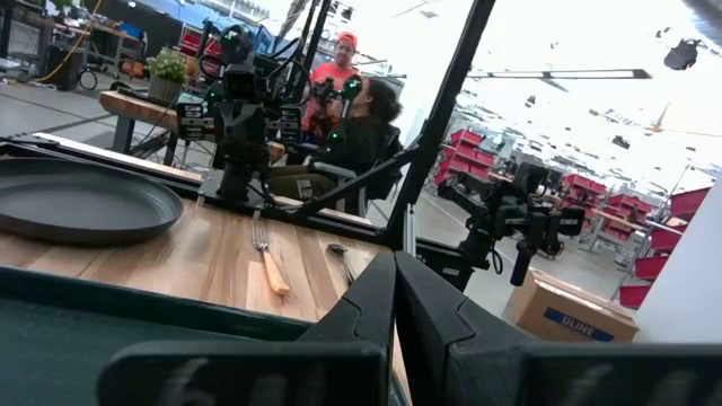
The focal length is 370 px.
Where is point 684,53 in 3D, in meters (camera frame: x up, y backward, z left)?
(1.547, -3.672, -3.260)

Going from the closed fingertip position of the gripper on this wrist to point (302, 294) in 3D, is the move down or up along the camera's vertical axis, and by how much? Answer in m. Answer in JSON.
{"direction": "down", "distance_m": 0.106}

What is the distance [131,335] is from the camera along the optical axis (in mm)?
336

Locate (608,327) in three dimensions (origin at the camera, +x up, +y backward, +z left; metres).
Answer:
(-0.837, -2.484, -1.686)

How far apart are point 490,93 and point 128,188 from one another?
5068 mm

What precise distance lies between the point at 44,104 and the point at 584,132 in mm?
6128

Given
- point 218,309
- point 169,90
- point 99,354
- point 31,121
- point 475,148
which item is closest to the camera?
point 99,354

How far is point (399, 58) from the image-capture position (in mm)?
5071

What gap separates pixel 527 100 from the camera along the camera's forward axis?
477.1 cm

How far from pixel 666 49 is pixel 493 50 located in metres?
1.861

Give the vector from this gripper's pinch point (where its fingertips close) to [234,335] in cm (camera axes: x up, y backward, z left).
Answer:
(-11.6, -26.8, 14.4)

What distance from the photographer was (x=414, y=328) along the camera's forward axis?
79 millimetres

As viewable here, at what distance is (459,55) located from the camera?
2.437 ft

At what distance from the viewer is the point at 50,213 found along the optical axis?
19.03 inches

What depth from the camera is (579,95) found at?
4484 mm

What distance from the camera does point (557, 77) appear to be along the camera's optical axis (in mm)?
4547

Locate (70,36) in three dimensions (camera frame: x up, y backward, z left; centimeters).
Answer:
(204.0, -435.3, 352.7)

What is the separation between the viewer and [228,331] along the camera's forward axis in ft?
1.230

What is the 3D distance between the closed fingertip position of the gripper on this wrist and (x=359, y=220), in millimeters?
769

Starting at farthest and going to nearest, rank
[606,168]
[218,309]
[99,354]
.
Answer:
[606,168], [218,309], [99,354]

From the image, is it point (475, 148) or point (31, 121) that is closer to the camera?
point (31, 121)

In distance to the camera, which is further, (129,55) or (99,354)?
(129,55)

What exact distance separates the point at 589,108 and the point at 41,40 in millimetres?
6661

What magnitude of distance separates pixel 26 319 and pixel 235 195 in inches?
16.72

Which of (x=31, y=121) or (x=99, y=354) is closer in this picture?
(x=99, y=354)

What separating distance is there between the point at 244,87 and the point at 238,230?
9.55 inches

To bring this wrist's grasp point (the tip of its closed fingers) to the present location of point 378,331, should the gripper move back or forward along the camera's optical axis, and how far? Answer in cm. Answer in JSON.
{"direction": "back", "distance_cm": 4.8}
